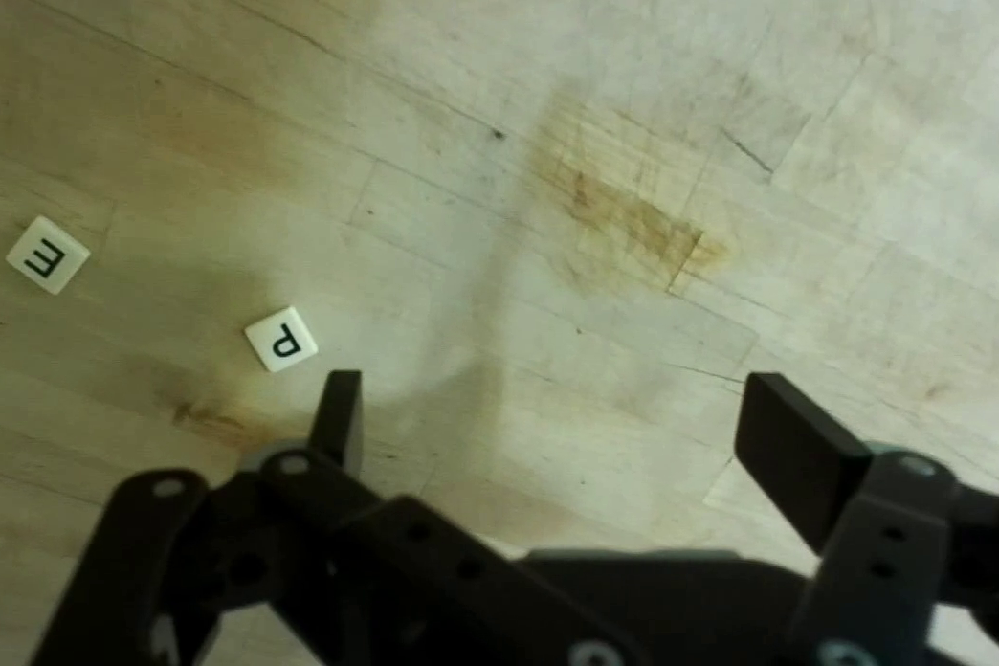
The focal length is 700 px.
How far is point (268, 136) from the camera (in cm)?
21.7
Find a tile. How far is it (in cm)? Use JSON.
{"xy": [47, 255], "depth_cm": 22.3}
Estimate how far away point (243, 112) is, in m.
0.214
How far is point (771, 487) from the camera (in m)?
0.147
